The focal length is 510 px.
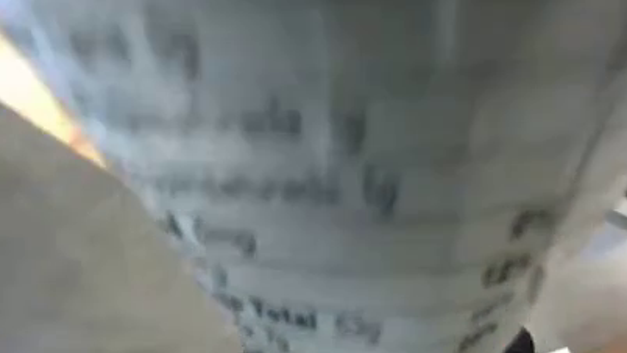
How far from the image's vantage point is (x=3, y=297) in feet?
4.757

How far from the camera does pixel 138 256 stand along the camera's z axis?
1.436 metres

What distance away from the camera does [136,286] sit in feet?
4.989

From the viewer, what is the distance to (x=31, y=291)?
4.774 ft

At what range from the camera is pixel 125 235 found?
53.99 inches

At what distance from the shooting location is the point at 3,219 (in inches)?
49.30

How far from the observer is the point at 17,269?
1382 mm

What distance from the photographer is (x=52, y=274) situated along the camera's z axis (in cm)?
141.9

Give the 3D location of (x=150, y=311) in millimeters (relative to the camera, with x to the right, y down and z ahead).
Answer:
(-543, 448, 1619)

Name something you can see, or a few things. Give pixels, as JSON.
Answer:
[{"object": "cereal bag", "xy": [375, 200]}]

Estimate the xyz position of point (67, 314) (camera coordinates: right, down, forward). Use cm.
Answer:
(-79.9, 44.7, 156.2)
